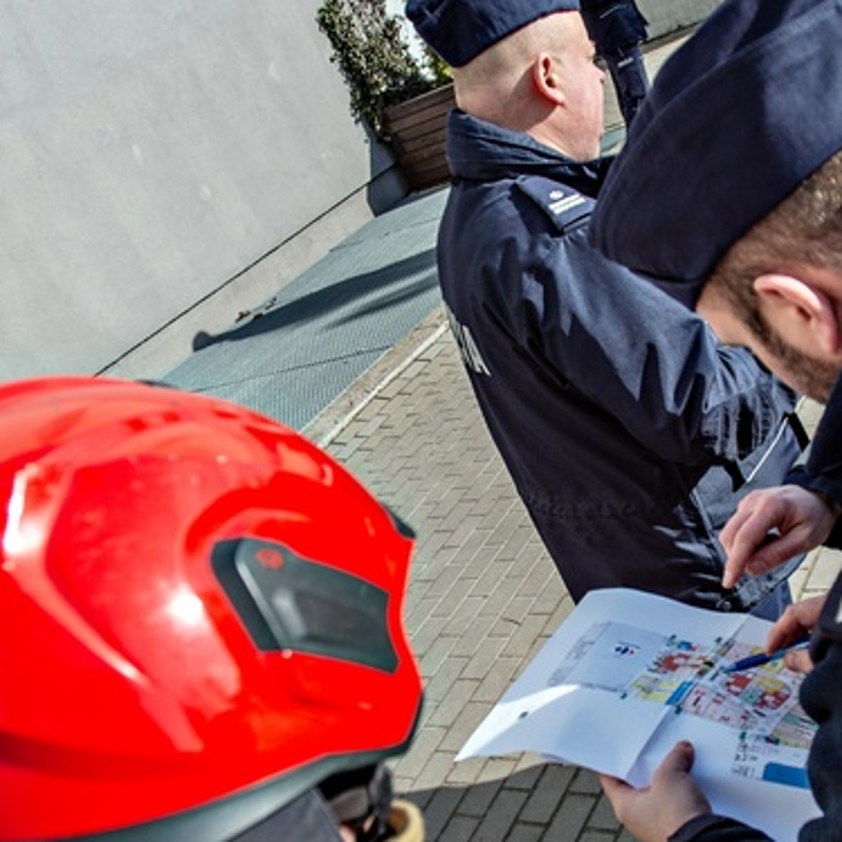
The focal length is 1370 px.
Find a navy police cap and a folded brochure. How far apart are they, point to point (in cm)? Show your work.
Navy police cap: pixel (742, 117), depth ≈ 77.8 cm
Folded brochure: pixel (661, 703), depth ≈ 115.1 cm
Gap in the image plane ≈ 38.0 cm
Depth gap = 115.1 - 77.8 = 37.3 cm
Distance = sqrt(gap in the image plane^2 + depth gap^2) = sqrt(38.0^2 + 37.3^2) = 53.2 cm
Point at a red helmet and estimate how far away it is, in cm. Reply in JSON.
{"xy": [97, 611], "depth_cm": 65.8}
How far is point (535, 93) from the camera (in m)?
1.513
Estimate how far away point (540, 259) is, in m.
1.366
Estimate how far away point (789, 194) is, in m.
0.781
